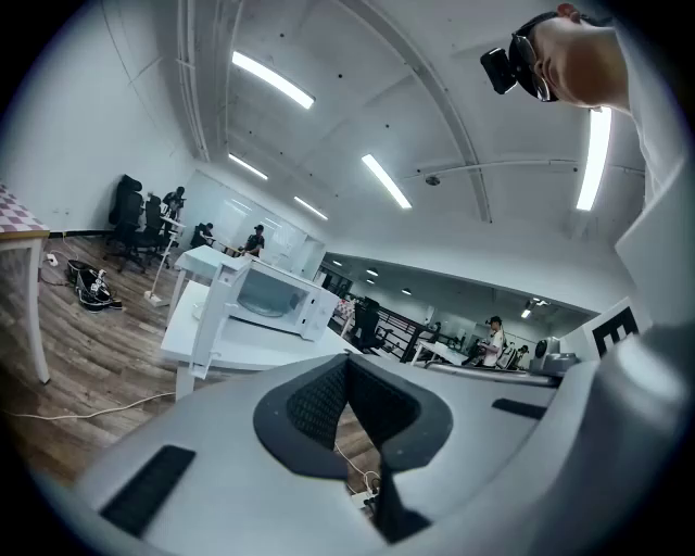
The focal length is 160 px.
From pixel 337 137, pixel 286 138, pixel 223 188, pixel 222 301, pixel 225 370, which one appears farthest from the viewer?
pixel 223 188

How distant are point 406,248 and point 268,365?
394.9cm

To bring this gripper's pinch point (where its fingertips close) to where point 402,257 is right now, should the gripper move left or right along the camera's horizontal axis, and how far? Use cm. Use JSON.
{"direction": "right", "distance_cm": 134.7}

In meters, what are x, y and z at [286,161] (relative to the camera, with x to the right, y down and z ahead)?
(-1.833, -3.472, 4.208)

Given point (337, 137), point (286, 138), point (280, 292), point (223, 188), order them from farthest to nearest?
point (223, 188) → point (286, 138) → point (337, 137) → point (280, 292)

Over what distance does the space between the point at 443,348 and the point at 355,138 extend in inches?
179.37

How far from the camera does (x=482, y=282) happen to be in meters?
2.504

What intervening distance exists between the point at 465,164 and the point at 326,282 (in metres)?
3.996

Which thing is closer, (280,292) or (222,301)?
(222,301)

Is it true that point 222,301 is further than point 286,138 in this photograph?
No

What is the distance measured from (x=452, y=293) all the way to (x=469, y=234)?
8.163 feet

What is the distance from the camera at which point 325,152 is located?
3439 mm

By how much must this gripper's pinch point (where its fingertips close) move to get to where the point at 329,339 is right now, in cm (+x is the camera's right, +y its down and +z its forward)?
(-11.1, 32.5, 82.9)

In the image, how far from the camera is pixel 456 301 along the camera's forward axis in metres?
4.654

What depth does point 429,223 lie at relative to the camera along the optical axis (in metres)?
3.602

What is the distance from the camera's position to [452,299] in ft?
15.438

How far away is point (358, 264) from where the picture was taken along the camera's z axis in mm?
6017

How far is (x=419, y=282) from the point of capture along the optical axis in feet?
16.939

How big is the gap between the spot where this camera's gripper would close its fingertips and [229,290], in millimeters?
260

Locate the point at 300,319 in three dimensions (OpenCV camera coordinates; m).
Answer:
(-0.215, 0.202, 0.727)

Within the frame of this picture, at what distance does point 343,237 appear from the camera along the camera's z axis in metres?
5.862

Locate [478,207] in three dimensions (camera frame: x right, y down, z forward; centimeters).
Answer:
(248.9, -129.3, 249.6)

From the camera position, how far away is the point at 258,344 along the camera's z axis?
0.521 meters

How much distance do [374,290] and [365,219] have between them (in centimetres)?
253.5

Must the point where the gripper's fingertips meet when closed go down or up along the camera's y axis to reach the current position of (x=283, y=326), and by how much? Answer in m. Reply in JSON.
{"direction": "down", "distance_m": 0.173}

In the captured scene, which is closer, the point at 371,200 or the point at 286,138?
the point at 286,138

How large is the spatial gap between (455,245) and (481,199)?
1.063 metres
